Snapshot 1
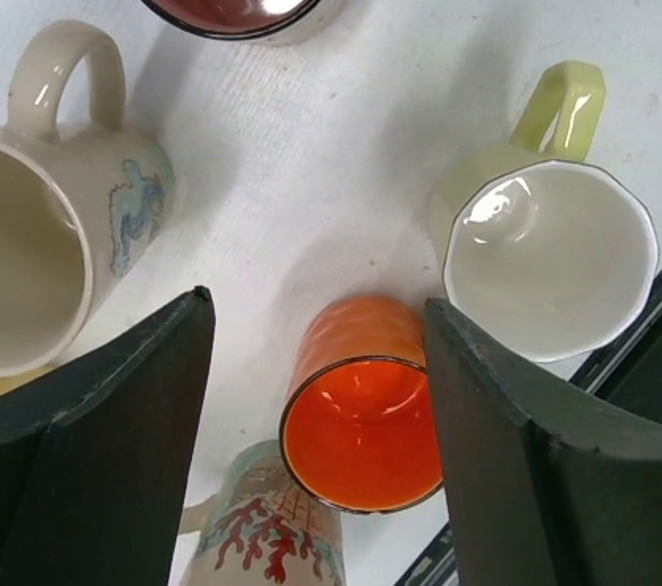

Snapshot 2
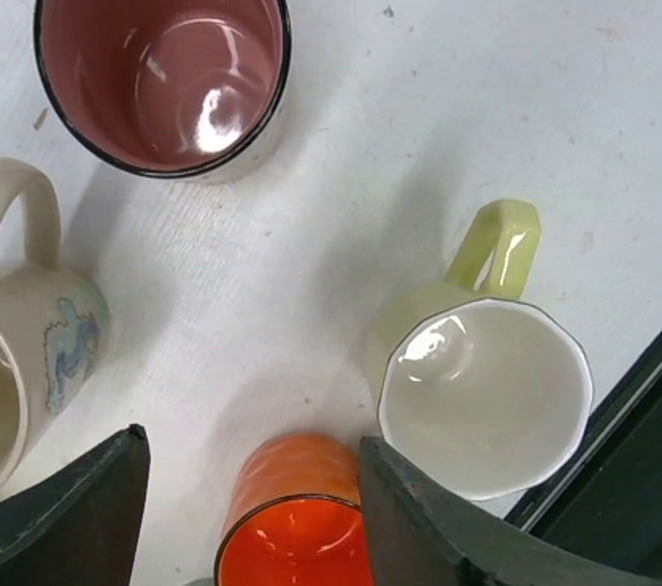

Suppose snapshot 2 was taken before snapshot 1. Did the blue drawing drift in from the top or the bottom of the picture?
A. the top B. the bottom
B

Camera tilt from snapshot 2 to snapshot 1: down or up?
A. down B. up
A

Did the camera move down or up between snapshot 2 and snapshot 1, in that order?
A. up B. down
B

